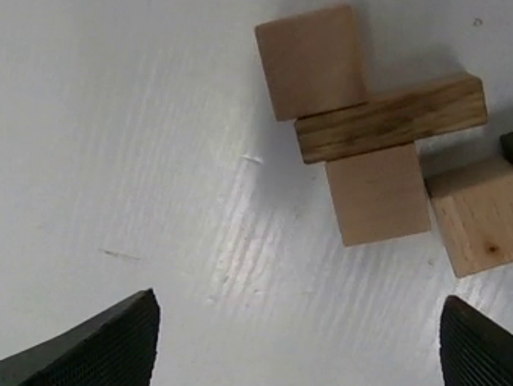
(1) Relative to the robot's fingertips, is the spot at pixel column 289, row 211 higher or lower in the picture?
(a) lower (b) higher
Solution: (b) higher
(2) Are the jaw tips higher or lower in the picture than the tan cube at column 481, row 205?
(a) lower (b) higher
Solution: (a) lower
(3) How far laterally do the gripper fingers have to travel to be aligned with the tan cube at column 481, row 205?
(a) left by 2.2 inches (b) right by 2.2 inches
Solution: (b) right by 2.2 inches
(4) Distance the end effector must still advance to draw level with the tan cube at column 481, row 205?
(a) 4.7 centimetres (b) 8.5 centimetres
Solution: (a) 4.7 centimetres
